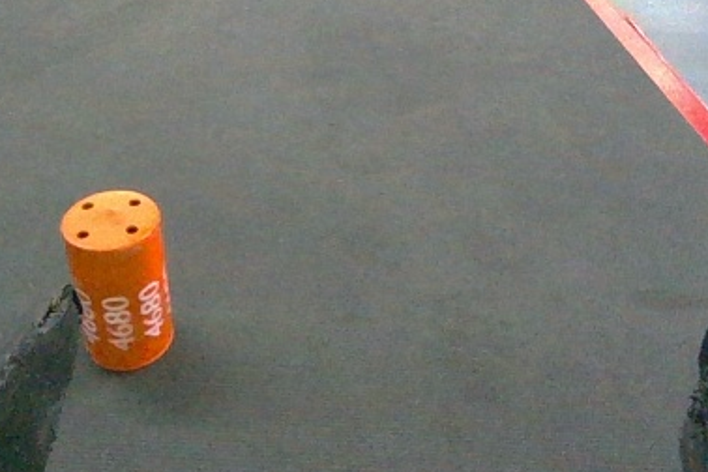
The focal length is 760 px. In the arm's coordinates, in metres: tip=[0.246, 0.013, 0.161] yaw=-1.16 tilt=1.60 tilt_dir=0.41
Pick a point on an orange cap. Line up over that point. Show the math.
Orange cap: pixel (120, 281)
Spot straight below the gripper: below the image
Offset right in the image: about -0.090 m
Offset up in the image: about 0.196 m
Image right, in the arm's axes = (cos(yaw), sin(yaw)) = (cos(-1.16), sin(-1.16)) = (0.399, -0.917)
Image up, in the arm's axes = (-sin(yaw), cos(yaw)) = (0.917, 0.399)
Move = offset right * image right + offset up * image up = -0.090 * (0.399, -0.917) + 0.196 * (0.917, 0.399) = (0.144, 0.161) m
Target = tip + move = (0.246, 0.013) + (0.144, 0.161) = (0.390, 0.174) m
Length of the move = sqrt(0.144^2 + 0.161^2) = 0.216 m
Lined up before moving (within 0.02 m)? 0.216 >= 0.02, so no
